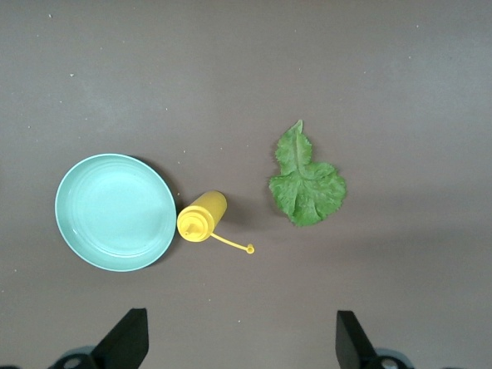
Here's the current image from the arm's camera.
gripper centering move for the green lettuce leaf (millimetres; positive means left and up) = (-85, 34)
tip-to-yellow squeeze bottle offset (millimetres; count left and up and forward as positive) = (70, 10, 235)
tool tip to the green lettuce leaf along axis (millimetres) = 374
